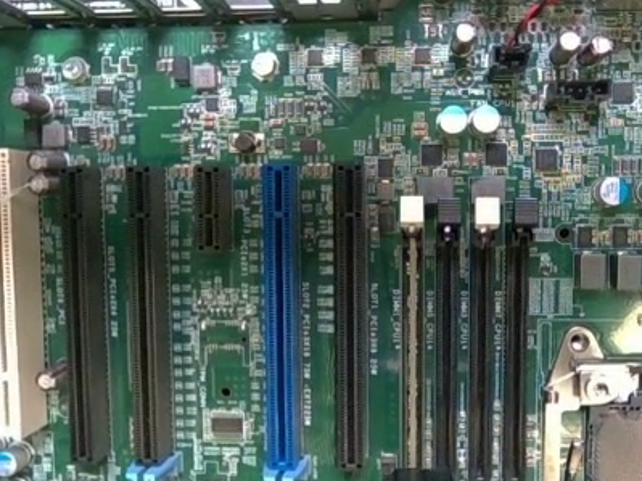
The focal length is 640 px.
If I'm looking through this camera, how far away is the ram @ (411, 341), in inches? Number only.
7.4
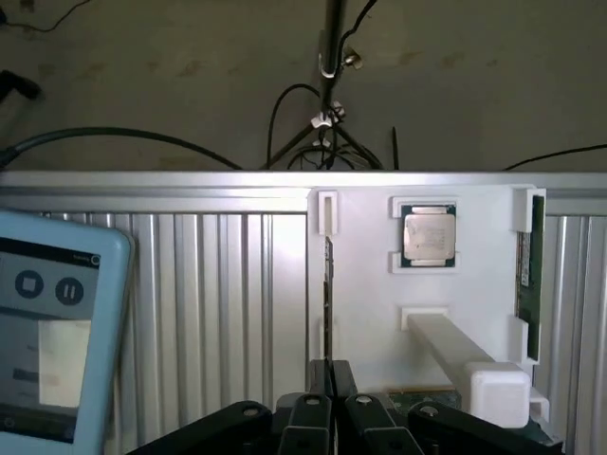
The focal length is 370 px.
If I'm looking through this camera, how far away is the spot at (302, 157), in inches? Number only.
43.5
